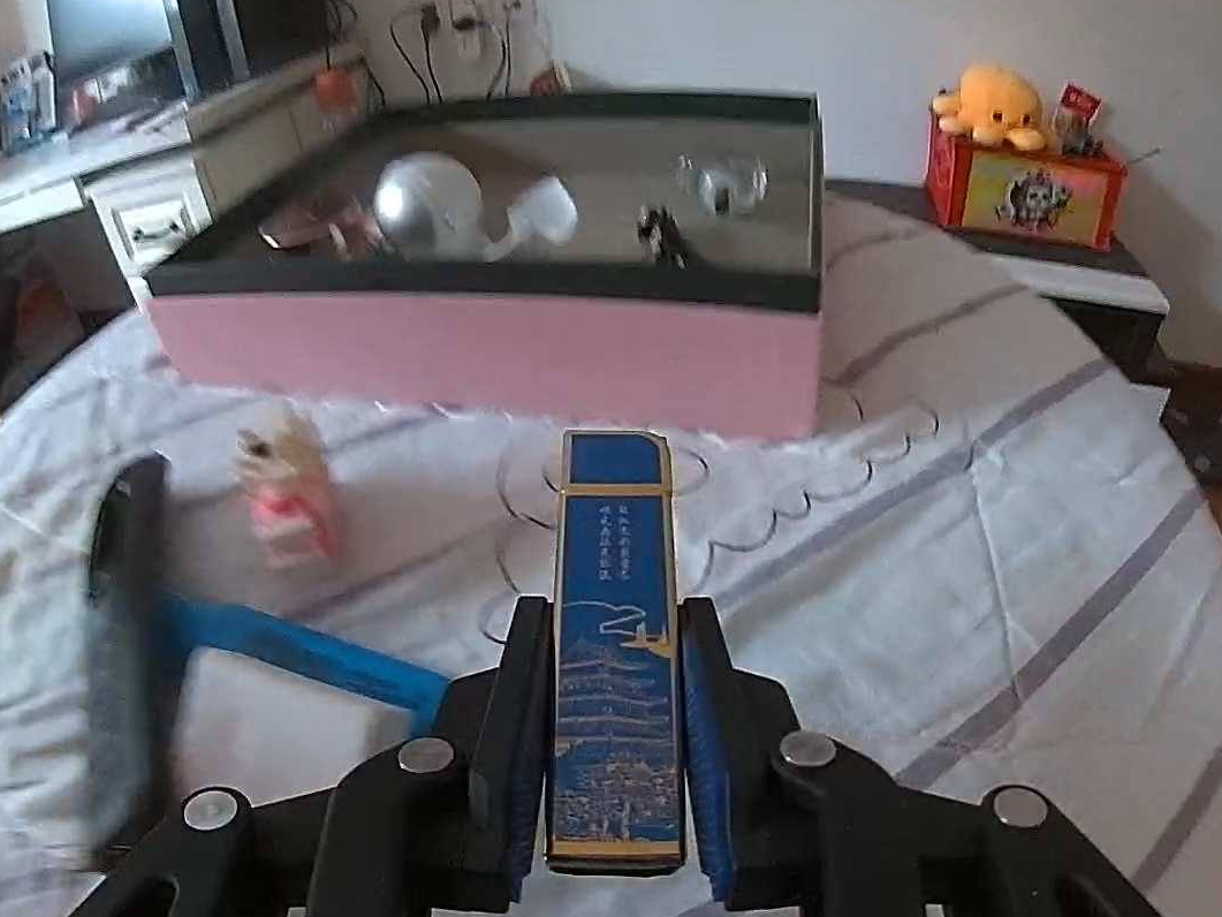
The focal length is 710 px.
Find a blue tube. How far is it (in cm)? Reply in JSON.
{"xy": [302, 651], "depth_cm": 16.4}
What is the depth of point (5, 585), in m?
0.195
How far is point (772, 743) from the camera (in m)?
0.079
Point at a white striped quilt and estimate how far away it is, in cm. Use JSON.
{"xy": [970, 576], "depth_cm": 17.3}
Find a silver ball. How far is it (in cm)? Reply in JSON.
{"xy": [425, 204], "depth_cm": 25.9}
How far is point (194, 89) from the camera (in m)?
0.979
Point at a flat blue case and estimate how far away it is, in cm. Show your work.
Pixel: (615, 645)
Edge pixels: (556, 651), (680, 654)
Size in the image = √((680 − 556)² + (654 − 651)²) = 124 px
True size ≈ 1.8 cm
Distance = focal length × true size ÷ size in the image = 710 × 1.8 ÷ 124 = 10.3 cm
